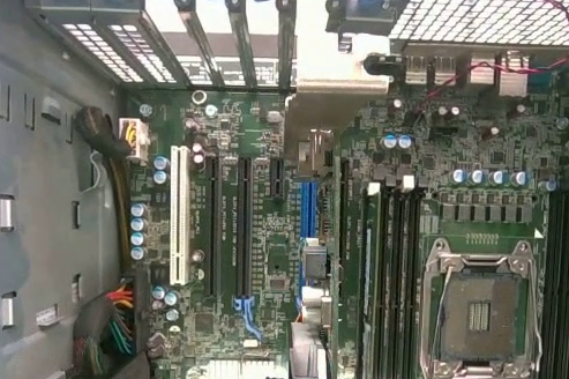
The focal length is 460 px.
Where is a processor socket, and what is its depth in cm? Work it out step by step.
Pixel: (480, 313)
Edges: (421, 314), (537, 318)
Span in pixels = sqrt((537 - 421)^2 + (318 - 314)^2) = 116 px
Actual span ≈ 7.9 cm
Distance = focal length * actual span / span in pixels = 460 * 7.9 / 116 = 31.3 cm
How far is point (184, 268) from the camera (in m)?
0.284
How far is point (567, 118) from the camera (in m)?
0.296
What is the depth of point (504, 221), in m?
0.296
